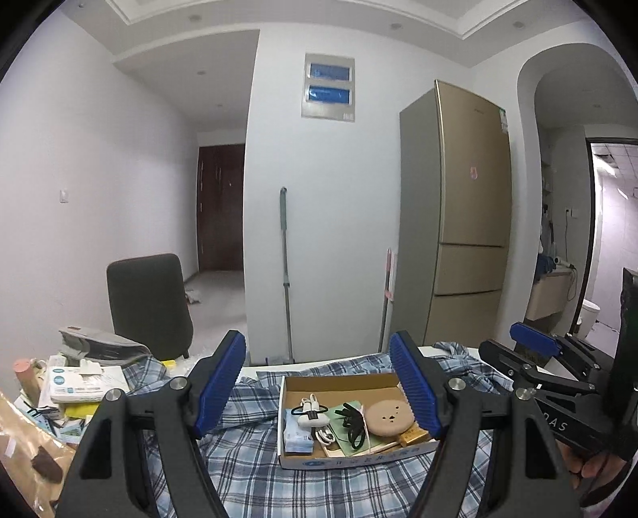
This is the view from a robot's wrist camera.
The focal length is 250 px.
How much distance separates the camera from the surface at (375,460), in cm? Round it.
25 centimetres.
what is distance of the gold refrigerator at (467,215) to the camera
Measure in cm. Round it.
101 centimetres.
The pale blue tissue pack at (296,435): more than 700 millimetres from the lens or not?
No.
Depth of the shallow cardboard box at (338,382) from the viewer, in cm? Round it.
42 centimetres.
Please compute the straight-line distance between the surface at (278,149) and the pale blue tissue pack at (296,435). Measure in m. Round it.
1.38 metres.
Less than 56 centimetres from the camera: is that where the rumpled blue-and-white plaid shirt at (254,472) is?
Yes.
